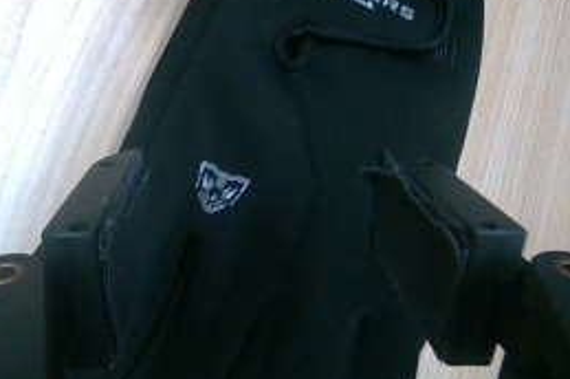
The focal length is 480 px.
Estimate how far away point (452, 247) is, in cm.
7.7
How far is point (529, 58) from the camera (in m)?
0.193
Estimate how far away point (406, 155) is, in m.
0.145
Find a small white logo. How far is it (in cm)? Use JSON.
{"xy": [218, 186], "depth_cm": 13.3}
